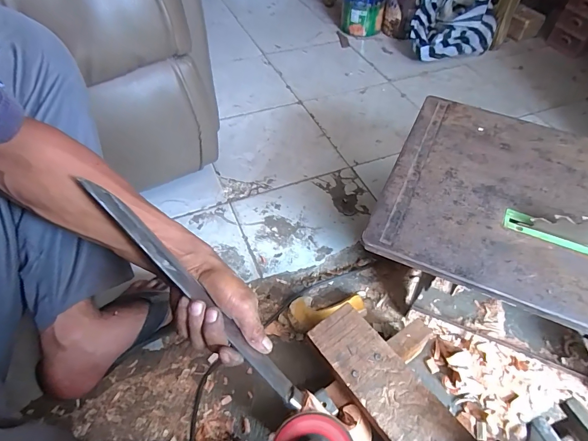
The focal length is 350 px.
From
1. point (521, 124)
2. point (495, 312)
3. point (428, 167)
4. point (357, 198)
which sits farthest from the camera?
point (357, 198)

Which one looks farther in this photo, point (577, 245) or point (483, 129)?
point (483, 129)

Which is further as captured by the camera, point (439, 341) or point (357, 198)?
point (357, 198)

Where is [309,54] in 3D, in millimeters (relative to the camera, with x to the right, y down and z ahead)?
(55, -544, 1180)

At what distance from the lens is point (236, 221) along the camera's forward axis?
28.58 inches

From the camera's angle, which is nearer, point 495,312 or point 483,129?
point 483,129

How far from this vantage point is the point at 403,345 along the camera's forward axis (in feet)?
1.60

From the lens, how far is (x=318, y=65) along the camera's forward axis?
112.6cm

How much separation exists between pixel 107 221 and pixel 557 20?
1503 mm

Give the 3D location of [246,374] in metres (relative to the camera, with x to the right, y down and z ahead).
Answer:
(-0.073, 0.242, 0.544)

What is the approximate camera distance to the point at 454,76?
107.7 centimetres

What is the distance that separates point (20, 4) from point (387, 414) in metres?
0.66

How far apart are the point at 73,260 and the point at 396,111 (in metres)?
0.83

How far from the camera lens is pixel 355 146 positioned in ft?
2.87

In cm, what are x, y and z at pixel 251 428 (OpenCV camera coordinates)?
(-6.0, 29.9, 49.4)

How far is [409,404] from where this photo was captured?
0.41 metres

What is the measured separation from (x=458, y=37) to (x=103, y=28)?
3.285ft

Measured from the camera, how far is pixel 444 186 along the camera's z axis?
0.46 metres

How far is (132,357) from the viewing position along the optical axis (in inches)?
21.95

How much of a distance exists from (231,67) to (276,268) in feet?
2.41

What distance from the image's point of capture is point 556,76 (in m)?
1.07

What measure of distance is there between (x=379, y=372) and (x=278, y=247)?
0.32m

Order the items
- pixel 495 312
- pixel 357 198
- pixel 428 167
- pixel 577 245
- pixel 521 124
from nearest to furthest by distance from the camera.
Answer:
pixel 577 245 → pixel 428 167 → pixel 521 124 → pixel 495 312 → pixel 357 198
